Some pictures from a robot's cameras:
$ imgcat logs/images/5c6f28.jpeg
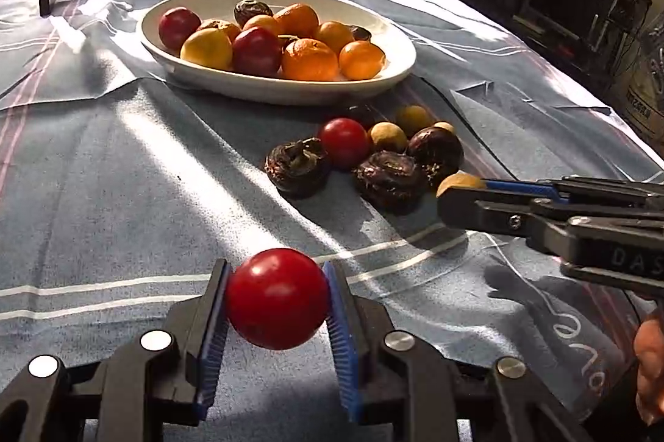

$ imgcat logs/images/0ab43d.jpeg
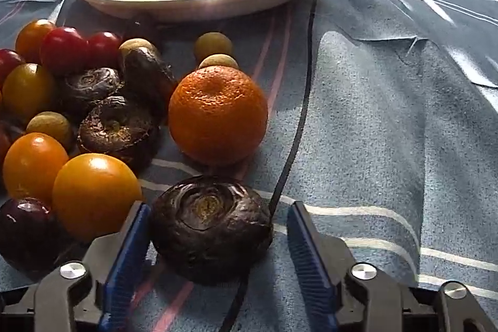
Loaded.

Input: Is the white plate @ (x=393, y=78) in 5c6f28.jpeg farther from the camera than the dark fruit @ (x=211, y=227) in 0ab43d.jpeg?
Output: yes
